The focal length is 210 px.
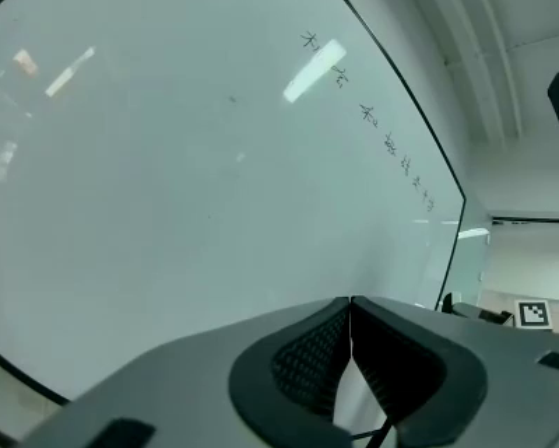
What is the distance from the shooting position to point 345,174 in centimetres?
35.6

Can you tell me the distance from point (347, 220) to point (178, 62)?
354mm

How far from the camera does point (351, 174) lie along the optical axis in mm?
362

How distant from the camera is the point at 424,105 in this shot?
1095 mm

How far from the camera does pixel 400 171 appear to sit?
42.7 centimetres

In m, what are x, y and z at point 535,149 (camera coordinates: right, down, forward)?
(2.548, -0.712, 1.033)

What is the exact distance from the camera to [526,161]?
111.0 cm

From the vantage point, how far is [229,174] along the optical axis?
0.905ft

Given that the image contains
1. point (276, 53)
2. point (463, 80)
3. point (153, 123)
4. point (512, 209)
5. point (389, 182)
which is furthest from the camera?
point (463, 80)

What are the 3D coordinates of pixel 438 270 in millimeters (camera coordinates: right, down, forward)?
(487, 166, 540)

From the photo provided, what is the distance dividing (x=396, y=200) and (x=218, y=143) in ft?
1.249

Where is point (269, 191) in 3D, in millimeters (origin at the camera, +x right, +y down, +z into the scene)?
(-15, -46, 299)

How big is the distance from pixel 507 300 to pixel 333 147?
3.756 meters

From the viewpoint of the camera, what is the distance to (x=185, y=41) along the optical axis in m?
0.229

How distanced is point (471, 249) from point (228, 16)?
169.1 centimetres

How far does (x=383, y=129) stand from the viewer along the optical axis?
1.291ft

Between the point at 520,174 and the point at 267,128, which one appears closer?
the point at 267,128

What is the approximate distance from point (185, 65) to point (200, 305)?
1.002ft

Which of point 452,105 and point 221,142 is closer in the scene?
point 221,142

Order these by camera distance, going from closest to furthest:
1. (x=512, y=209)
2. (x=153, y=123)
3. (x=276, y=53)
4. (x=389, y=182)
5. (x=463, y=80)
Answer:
1. (x=153, y=123)
2. (x=276, y=53)
3. (x=389, y=182)
4. (x=512, y=209)
5. (x=463, y=80)

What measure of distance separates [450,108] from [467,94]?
0.433 meters

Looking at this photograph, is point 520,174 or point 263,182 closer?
point 263,182

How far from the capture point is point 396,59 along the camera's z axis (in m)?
0.911
